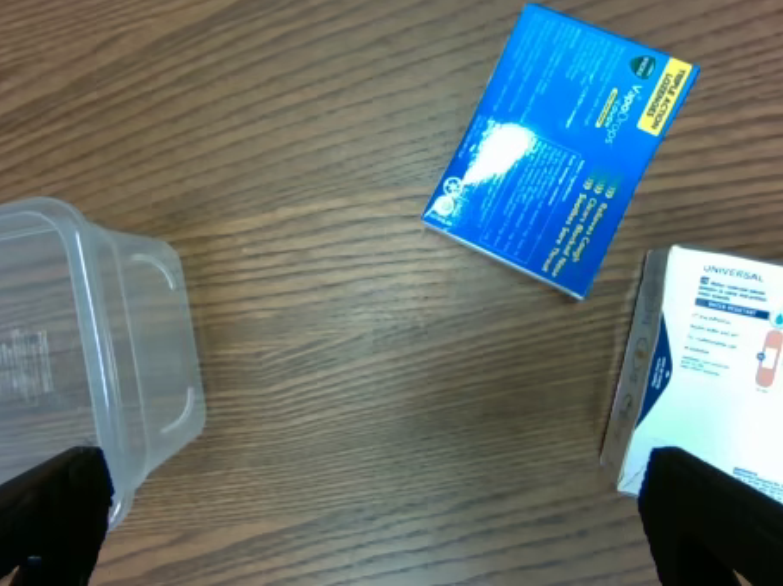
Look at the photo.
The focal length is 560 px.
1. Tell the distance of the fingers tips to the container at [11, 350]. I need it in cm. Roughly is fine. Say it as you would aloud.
Thirty-one centimetres.
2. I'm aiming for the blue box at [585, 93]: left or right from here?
Right.
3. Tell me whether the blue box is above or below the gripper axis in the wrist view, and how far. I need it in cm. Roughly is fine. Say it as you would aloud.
Four centimetres up.
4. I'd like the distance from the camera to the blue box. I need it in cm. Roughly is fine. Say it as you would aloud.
Twenty-five centimetres.
